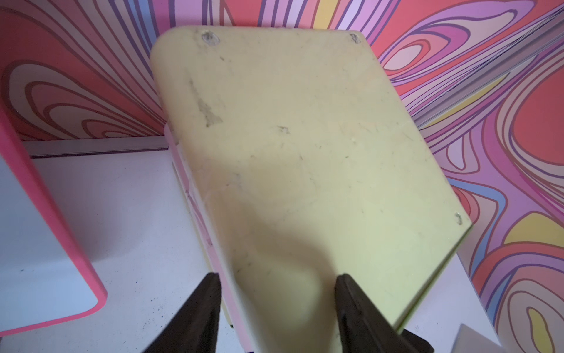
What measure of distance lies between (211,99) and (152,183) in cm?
23.6

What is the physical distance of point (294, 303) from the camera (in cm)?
8.8

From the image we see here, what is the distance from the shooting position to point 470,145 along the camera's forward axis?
0.50 meters

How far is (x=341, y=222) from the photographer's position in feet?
0.37

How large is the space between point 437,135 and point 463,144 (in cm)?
6.5

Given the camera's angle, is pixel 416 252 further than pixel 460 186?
No

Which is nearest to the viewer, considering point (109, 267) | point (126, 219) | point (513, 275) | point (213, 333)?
point (213, 333)

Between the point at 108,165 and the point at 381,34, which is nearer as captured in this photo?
the point at 108,165

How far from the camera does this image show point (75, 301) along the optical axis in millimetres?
162

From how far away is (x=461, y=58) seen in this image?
0.40 metres

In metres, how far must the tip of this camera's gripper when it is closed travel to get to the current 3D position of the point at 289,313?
0.01

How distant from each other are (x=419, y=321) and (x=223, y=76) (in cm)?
49.7

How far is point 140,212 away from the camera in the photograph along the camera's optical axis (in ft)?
0.87

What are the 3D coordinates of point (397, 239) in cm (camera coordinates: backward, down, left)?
(-12.6, 3.9, -7.3)

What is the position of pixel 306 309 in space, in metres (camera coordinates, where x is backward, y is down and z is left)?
(-0.089, 0.058, -0.011)

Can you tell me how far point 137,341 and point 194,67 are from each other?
0.28 m

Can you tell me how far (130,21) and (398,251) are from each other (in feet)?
0.94

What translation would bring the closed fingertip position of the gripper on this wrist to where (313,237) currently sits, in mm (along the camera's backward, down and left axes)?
(-7, -19, -16)

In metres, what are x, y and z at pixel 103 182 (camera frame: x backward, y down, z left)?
(-0.261, 0.011, 0.238)

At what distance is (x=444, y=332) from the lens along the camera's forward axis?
383 mm

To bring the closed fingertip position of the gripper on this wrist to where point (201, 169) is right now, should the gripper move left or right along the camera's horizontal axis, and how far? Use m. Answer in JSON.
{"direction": "left", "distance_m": 0.039}

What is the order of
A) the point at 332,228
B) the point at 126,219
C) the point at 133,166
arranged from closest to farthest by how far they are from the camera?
1. the point at 332,228
2. the point at 126,219
3. the point at 133,166

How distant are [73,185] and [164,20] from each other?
0.727ft

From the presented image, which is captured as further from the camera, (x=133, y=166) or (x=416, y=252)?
(x=133, y=166)

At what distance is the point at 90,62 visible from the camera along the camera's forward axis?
0.671ft

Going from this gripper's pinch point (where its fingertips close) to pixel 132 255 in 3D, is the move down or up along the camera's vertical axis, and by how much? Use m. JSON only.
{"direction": "down", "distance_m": 0.045}

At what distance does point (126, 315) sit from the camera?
225 mm
